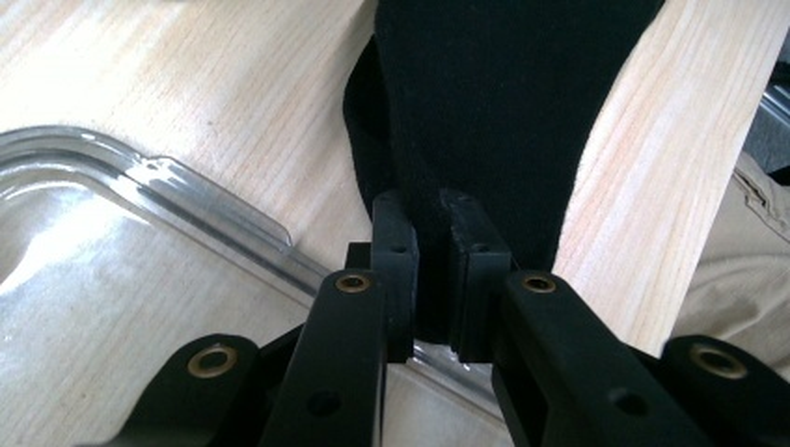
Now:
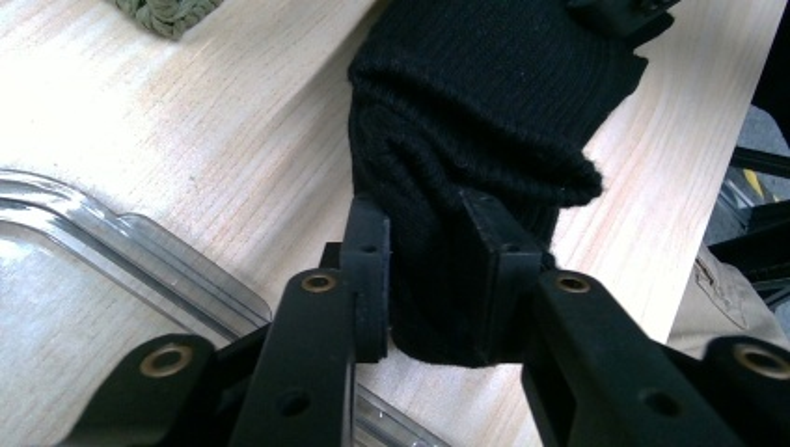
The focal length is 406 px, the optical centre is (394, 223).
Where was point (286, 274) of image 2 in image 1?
[302, 204]
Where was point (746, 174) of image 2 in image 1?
out of view
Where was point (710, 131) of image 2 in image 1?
[751, 30]
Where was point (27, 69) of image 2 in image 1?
[60, 39]
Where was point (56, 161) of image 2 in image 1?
[94, 116]
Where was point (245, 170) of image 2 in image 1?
[256, 111]
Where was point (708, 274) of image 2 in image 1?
[760, 195]
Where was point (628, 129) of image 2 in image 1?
[651, 36]
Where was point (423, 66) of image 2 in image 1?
moved
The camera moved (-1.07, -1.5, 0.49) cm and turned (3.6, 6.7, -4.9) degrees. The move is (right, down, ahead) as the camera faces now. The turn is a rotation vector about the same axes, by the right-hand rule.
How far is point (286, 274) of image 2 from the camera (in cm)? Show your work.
Match in image 1: (302, 204)
Lens distortion: small
Without the rotation = (302, 204) rotated by (-3.6, -6.7, 4.9) degrees = (252, 219)
Shift in y = 219 - 274 = -55 px
Pixels from centre = 219 - 223 = -4 px
Depth = (focal length * move down - pixels from centre * move ahead) / shift = (406 * (-1.5) - (-4) * 0.49) / (-55) = (-609 - (-1.96)) / (-55) = -607.04 / (-55) = 11.0 cm
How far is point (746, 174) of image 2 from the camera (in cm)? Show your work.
Match in image 1: out of view, so can't triangulate
Depth by eye ≈ 117.4 cm
